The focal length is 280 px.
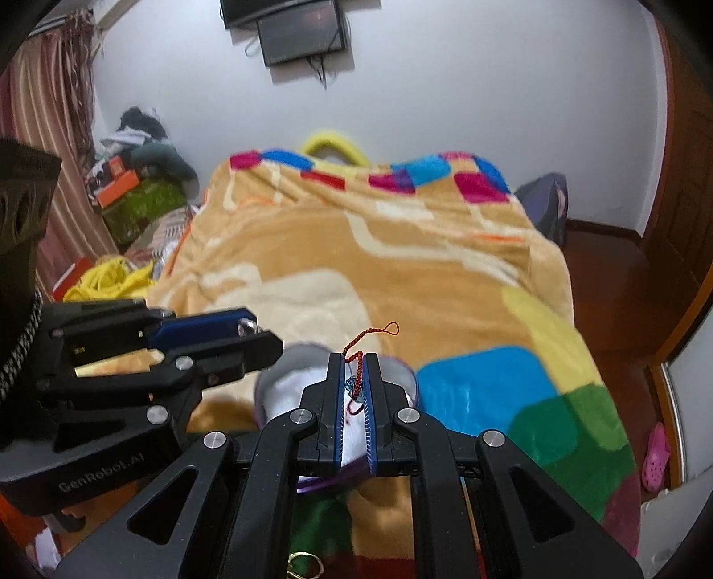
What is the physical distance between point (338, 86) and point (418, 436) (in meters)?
1.395

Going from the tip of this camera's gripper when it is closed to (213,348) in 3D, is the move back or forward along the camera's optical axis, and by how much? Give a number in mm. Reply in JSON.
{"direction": "back", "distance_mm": 29}

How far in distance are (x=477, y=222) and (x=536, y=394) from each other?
15.20 inches

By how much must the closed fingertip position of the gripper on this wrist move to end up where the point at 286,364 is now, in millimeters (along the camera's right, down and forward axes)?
(-42, 10, 48)

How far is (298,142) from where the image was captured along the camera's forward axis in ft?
4.128

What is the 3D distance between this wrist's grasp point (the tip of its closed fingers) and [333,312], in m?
0.122

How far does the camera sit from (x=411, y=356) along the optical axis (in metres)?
0.200

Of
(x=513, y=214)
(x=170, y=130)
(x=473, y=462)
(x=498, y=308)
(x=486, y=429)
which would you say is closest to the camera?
(x=473, y=462)

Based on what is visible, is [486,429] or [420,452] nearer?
[420,452]

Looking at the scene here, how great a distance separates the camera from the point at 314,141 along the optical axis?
1.215 m

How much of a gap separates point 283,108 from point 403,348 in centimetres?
139.5

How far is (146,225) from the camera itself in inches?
41.93

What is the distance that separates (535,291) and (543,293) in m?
0.016

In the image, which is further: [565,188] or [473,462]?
[565,188]

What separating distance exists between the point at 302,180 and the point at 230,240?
28.1 cm

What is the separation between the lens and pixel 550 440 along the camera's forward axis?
0.124 m

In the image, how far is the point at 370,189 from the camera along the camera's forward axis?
0.606m

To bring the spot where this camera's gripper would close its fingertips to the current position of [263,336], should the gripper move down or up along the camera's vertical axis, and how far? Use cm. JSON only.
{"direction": "up", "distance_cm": 1.8}

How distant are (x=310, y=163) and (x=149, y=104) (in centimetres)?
153.8

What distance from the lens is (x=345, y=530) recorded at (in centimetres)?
10.8

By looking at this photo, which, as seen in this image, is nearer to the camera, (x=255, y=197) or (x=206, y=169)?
(x=255, y=197)

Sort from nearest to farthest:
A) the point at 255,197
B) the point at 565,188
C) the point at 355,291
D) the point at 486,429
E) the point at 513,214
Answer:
the point at 486,429
the point at 355,291
the point at 513,214
the point at 255,197
the point at 565,188

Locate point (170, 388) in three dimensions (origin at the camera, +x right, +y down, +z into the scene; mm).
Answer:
(-59, 31, 74)

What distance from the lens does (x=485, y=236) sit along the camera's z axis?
1.243 feet

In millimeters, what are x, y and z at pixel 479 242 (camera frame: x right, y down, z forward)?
(191, -75, 360)

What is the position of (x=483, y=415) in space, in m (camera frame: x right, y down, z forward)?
(0.089, 0.078, 0.151)

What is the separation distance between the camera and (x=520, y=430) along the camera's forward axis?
0.444ft
